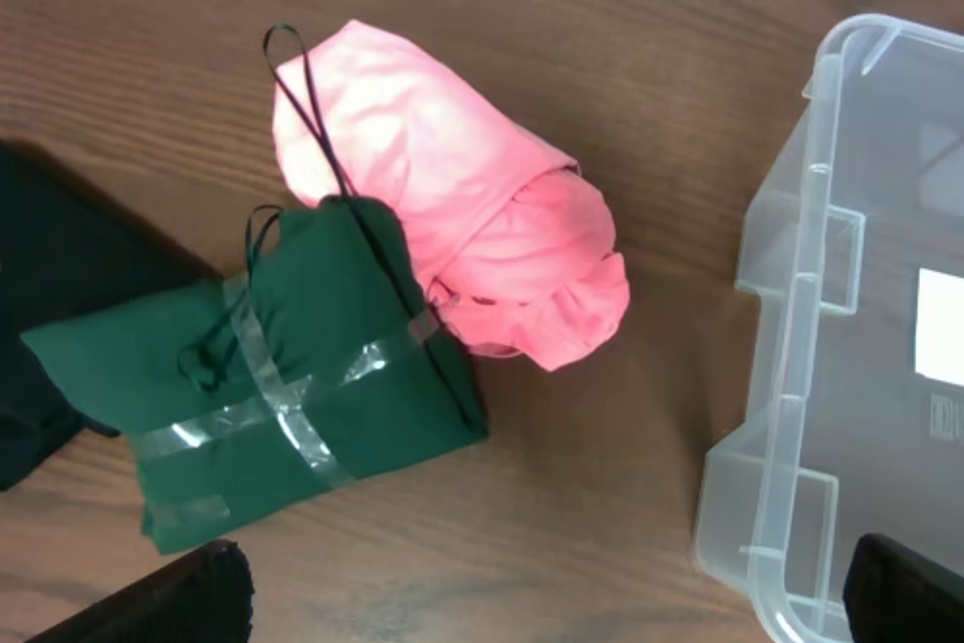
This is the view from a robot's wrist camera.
(1) What planar nudge makes the fingers point straight at the container at (x=959, y=174)?
Solution: 0.240m to the right, then 0.006m up
(2) Whether the pink garment at (x=507, y=221) is to the gripper's right.
Solution: nope
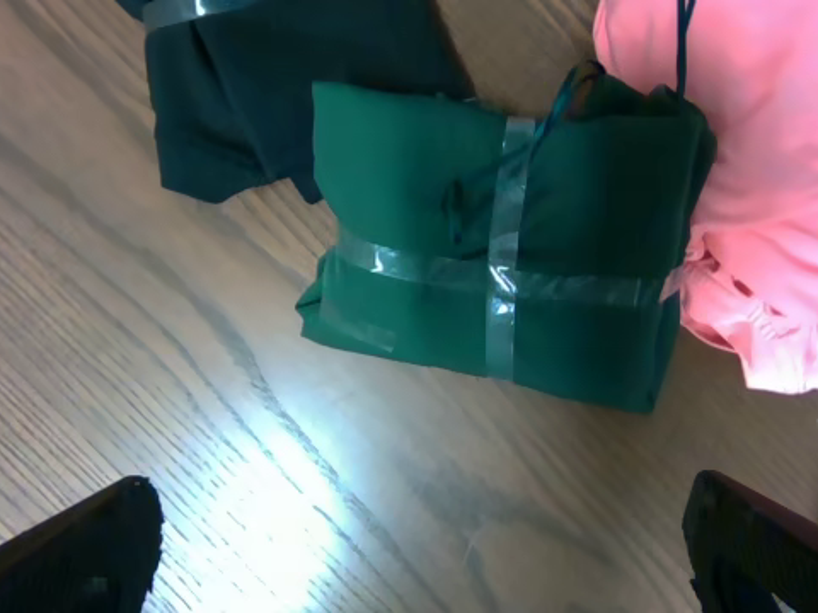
(3) What planar nudge makes the fingers point straight at the green garment at (x=621, y=162)?
Solution: 0.085m to the right, then 0.027m up
(4) Whether the black garment at (x=239, y=60) is to the gripper's right.
Solution: nope
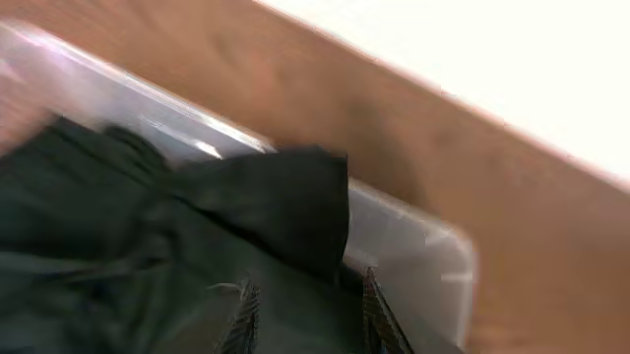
(5) Whether the black garment at (x=148, y=279) is to the gripper's right.
Solution: nope
